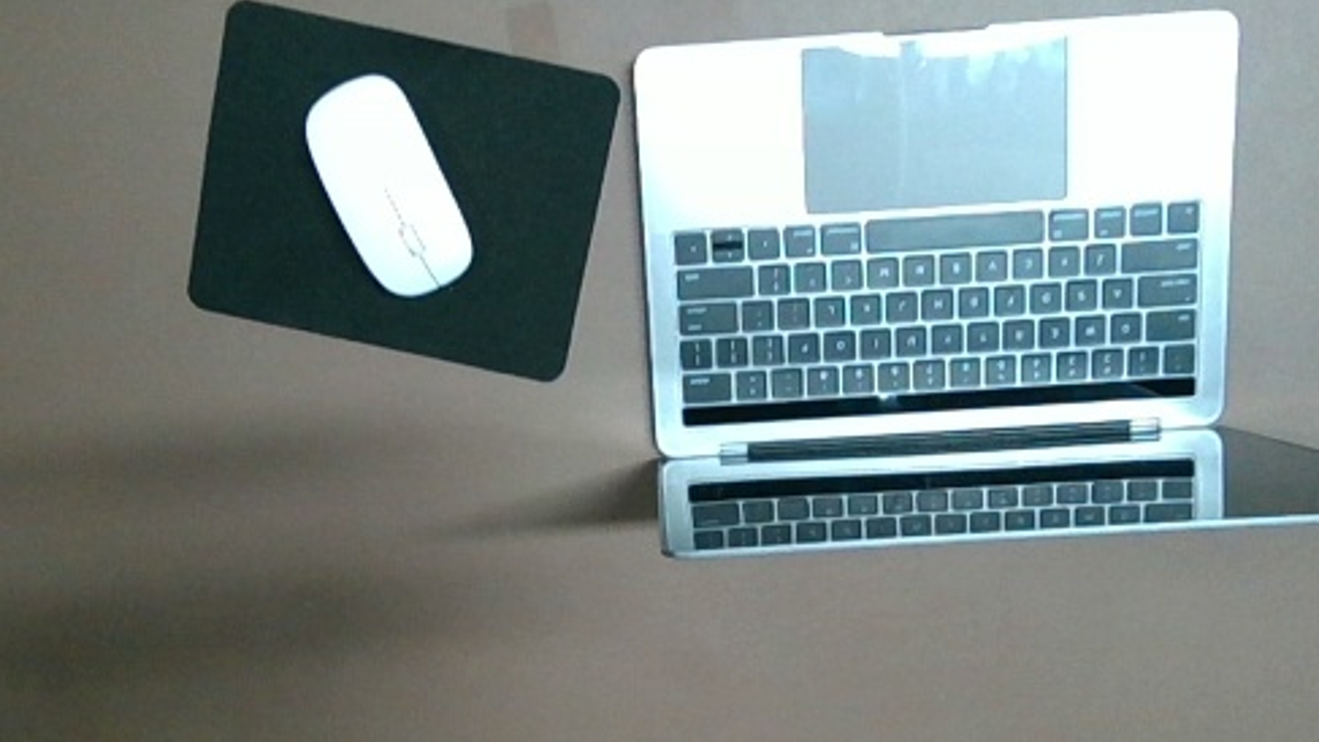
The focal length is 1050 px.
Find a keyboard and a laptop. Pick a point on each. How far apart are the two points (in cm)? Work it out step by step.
Keyboard: at (803, 318), depth ≈ 55.1 cm
Laptop: at (935, 250), depth ≈ 54.4 cm
Gap in the image plane ≈ 7.6 cm
Depth gap = 55.1 − 54.4 = 0.7 cm
Total distance = √(gap in the image plane² + depth gap²) = √(7.6² + 0.7²) = 7.6 cm
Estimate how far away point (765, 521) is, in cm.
45.9
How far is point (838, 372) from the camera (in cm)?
55.6
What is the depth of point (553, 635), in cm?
59.1
